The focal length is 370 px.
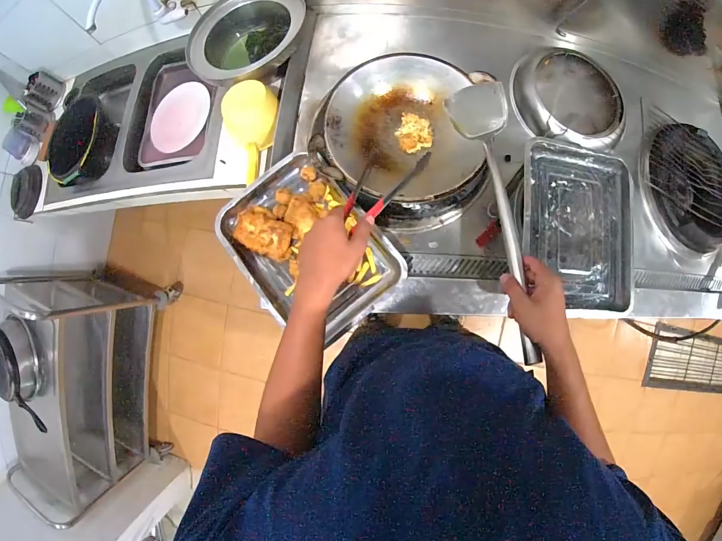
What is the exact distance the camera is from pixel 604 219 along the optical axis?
0.634 m

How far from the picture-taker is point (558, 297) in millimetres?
426

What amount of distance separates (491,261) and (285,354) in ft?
1.558

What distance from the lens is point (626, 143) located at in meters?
0.705

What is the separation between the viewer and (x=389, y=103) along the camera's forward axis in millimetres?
720

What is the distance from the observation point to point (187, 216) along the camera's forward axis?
4.761ft

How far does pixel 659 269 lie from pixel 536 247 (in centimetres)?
44.5

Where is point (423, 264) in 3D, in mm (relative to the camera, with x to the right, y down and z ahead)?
(131, -13, 761)

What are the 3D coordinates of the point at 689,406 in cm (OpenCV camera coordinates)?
(180.2, 74.8, 131.7)

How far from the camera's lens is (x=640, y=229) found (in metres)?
0.722

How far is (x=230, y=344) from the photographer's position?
4.995 ft

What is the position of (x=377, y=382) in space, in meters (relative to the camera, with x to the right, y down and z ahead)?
(0.019, 0.147, 0.468)

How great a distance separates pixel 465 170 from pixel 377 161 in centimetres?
18.3

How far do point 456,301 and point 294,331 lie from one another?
364 mm

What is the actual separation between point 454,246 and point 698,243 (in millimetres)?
703

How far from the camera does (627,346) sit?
1375 mm

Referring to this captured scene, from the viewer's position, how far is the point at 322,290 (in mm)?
470
